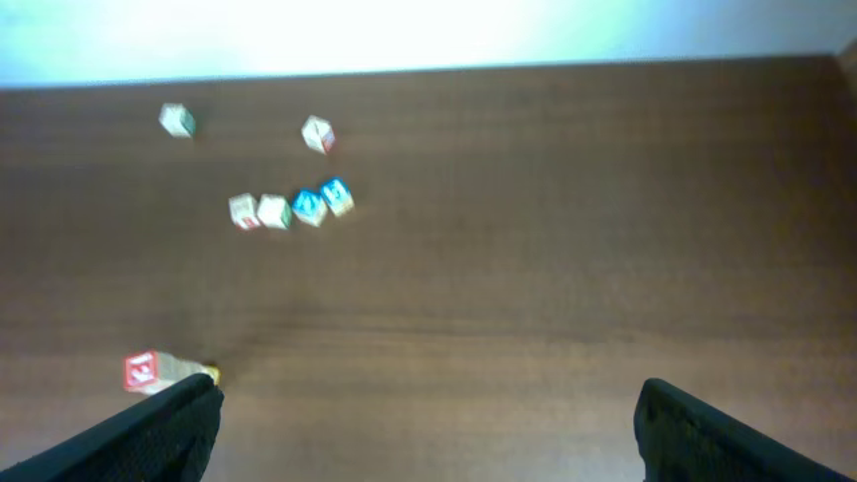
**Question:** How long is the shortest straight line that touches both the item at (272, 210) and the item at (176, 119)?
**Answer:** 18.5 cm

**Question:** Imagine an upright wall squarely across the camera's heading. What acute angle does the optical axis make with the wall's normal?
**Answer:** 67 deg

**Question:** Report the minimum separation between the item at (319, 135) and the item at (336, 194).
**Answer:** 6.8 cm

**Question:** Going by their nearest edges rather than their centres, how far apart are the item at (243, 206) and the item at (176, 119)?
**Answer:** 16.0 cm

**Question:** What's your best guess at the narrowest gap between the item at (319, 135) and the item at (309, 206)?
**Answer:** 8.2 cm

